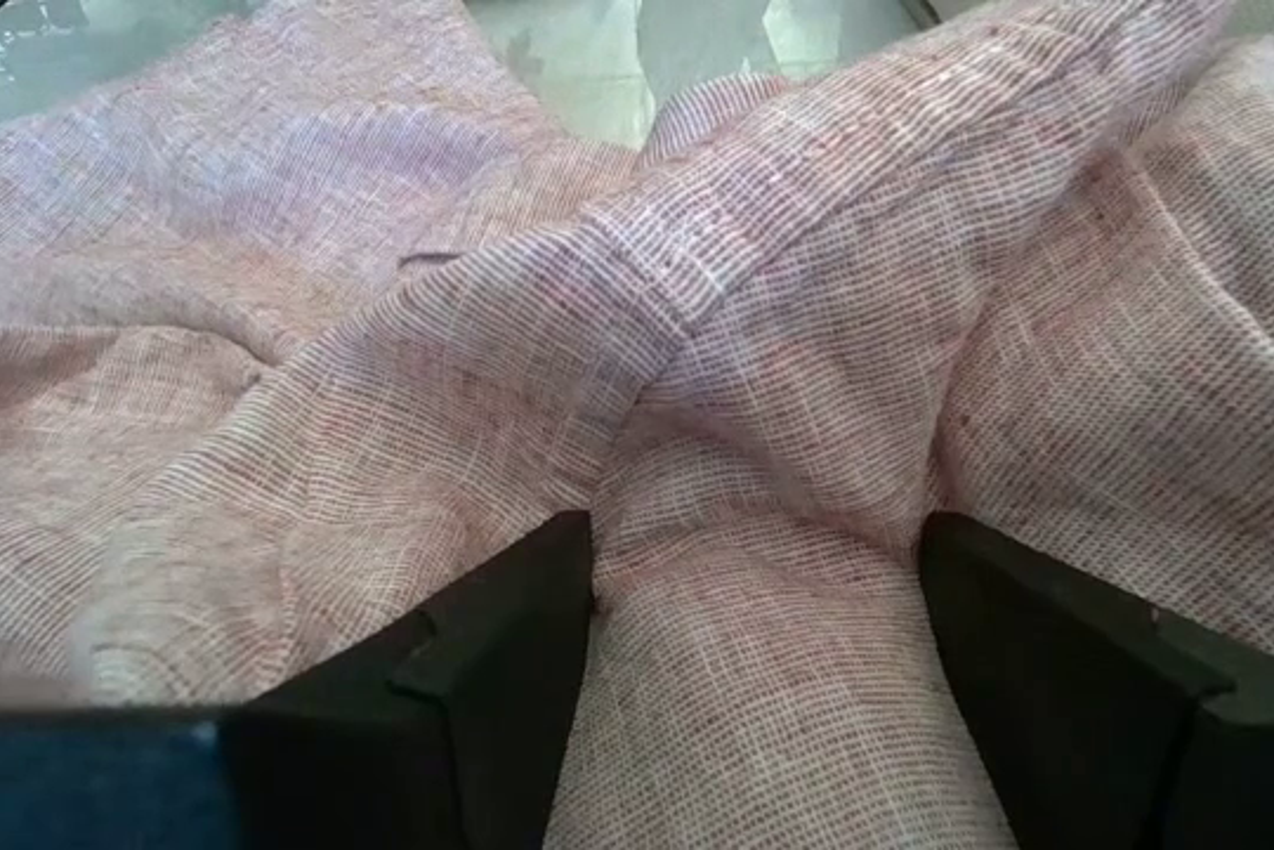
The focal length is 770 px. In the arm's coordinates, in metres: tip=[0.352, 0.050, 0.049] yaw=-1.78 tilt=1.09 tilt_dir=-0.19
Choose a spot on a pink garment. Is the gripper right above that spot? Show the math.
Pink garment: at (765, 662)
Where the gripper would land: (768, 555)
Error right in the picture ~ -0.002 m
Error up in the picture ~ -0.020 m
Picture right, in the arm's axes = (cos(yaw), sin(yaw)) = (cos(-1.78), sin(-1.78)) = (-0.208, -0.978)
Picture up, in the arm's axes = (-sin(yaw), cos(yaw)) = (0.978, -0.208)
Move = error right * picture right + error up * picture up = -0.002 * (-0.208, -0.978) + (-0.020) * (0.978, -0.208) = (-0.019, 0.006) m
Target = tip + move = (0.352, 0.050) + (-0.019, 0.006) = (0.333, 0.056) m
Distance to move = sqrt((-0.019)**2 + 0.006**2) = 0.01992 m
Lined up (within 0.02 m)? 0.01992 < 0.02, so yes
